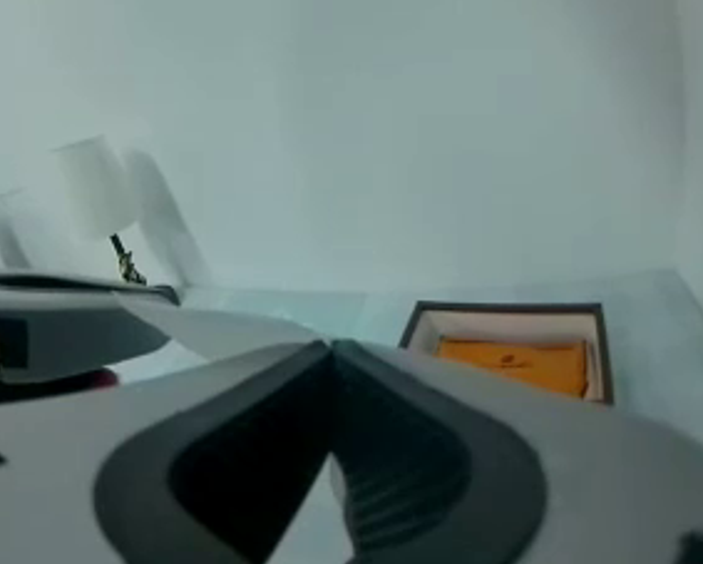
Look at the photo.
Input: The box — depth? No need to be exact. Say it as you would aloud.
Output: thirty-eight centimetres
